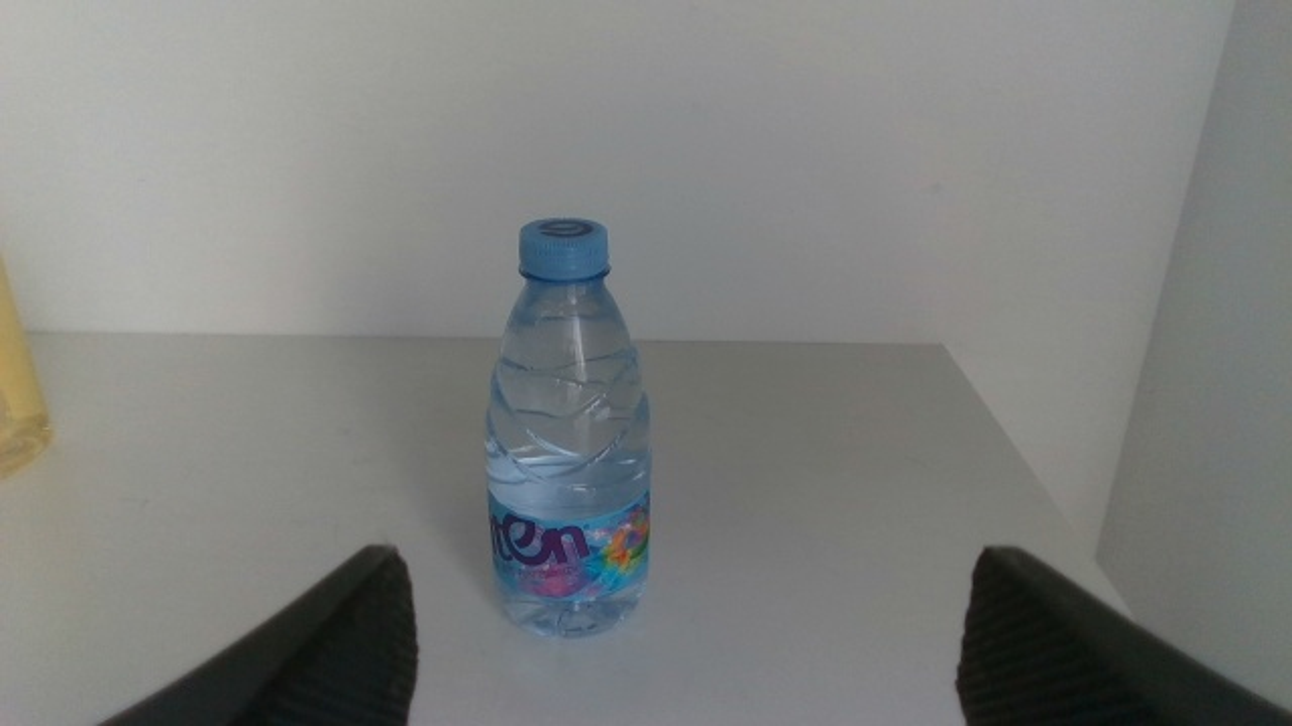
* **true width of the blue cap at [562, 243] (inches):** 1.2
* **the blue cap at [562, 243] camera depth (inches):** 12.5
